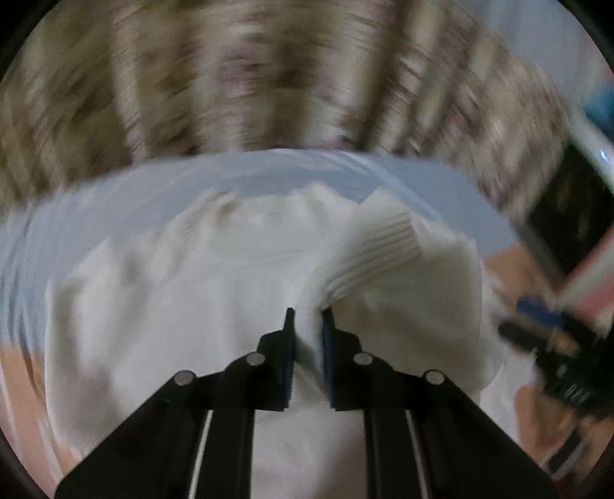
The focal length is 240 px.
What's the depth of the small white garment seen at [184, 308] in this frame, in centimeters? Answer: It's 15.3 centimeters away.
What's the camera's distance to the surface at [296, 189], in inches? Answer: Estimated at 10.4 inches.
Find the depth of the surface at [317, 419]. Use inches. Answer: It's about 4.8 inches away.
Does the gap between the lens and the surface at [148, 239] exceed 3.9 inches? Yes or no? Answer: Yes.
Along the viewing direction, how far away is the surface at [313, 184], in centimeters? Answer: Estimated at 26.2 centimeters.
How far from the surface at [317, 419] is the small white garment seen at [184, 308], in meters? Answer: My estimate is 0.121 meters.
